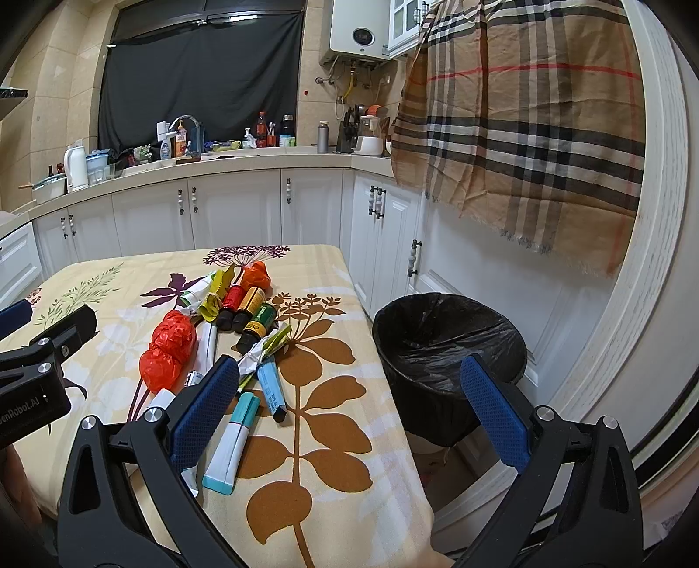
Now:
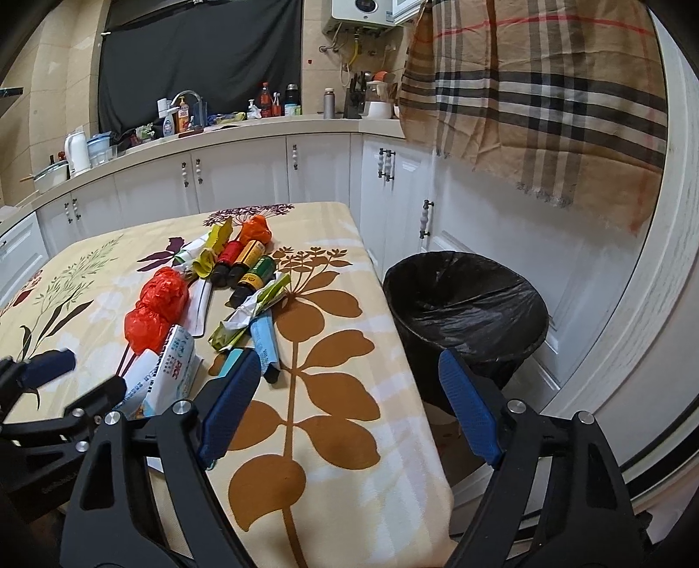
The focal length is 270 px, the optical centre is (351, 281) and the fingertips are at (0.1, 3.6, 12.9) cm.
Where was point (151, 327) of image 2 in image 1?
[166, 368]
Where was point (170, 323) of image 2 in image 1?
[181, 364]
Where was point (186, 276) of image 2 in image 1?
[192, 318]
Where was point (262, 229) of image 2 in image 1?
[262, 276]
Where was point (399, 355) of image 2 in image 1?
[388, 398]
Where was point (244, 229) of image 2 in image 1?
[245, 274]
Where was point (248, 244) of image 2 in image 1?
[250, 290]
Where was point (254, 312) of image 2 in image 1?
[260, 358]
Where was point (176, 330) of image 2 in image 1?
[193, 375]
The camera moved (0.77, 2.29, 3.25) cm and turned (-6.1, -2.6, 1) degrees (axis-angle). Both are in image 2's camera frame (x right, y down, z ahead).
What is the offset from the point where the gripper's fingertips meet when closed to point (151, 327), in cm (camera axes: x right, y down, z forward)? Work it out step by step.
Same point in image 1: (166, 368)
Lens distortion: too large to triangulate
Depth by eye ≈ 17.6 cm
Right of the camera ≈ -16.5 cm
Down from the camera ≈ 3.8 cm
Offset = (right, down, depth) - fingertips = (-16.5, 3.8, 17.6) - (0.1, 3.6, 12.9) = (-16.6, 0.2, 4.7) cm
Between the fingers? no
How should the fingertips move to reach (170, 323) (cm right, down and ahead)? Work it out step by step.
Same point in image 1: (181, 364)
Lens distortion: large, but it mostly cancels out here
Corrected for the turn = (181, 364) rotated by (6.1, 2.6, -1) degrees = (203, 334)
Disparity in x = 203 - 170 = 33 px
Pixels from centre = 203 - 351 = -148 px
Depth = (focal length * move right - pixels from centre * move ahead) / disparity = (270 * 0.77 - (-148) * 3.25) / 33 = (207.9 - (-481)) / 33 = 688.9 / 33 = 20.9 cm
Right of the camera ≈ -16.9 cm
Down from the camera ≈ 3.9 cm
Offset = (right, down, depth) - fingertips = (-16.9, 3.9, 20.9) - (0.1, 3.6, 12.9) = (-17.0, 0.3, 8.0) cm
Between the fingers? no
